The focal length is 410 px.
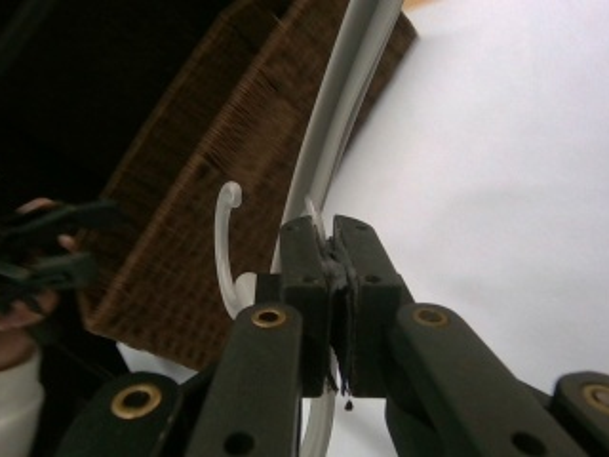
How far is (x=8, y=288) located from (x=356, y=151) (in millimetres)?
314

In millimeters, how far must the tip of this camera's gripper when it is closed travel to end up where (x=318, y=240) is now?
5

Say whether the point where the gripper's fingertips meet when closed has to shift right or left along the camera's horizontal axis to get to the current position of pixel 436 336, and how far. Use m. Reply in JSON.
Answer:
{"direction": "right", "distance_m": 0.017}

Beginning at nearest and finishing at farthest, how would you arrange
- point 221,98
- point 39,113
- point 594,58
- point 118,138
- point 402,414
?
point 402,414
point 594,58
point 221,98
point 39,113
point 118,138

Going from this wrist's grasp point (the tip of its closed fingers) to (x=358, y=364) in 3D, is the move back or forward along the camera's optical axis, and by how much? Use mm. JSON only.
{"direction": "back", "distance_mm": 30}

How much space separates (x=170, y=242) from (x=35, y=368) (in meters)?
0.231

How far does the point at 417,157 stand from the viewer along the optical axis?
1.060 ft

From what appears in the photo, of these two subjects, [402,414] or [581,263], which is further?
[581,263]

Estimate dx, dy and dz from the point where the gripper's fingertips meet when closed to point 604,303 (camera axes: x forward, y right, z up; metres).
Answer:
(0.075, 0.129, -0.025)

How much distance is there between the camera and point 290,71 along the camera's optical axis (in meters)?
0.332

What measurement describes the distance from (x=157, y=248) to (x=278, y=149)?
0.125 meters

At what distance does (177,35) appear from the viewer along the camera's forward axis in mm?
985

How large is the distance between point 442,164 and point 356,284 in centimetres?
24.4

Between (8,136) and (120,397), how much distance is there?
3.354 feet

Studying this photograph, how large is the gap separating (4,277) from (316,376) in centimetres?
32.8

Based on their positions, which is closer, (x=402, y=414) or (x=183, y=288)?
(x=402, y=414)

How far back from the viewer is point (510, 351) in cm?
20.5

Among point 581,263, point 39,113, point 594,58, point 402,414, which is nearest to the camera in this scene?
point 402,414

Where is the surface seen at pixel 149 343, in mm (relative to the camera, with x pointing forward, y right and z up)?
(314, -120, -89)

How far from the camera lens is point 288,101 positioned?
1.106 feet

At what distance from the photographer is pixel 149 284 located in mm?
306

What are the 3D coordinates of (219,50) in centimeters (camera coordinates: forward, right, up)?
(54.1, -11.2, 23.6)

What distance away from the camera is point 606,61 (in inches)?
9.80

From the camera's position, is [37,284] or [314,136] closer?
[314,136]

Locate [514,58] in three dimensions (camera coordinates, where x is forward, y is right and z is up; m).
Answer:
(0.303, 0.152, 0.123)

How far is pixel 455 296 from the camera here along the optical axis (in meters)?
0.241

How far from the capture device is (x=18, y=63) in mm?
826
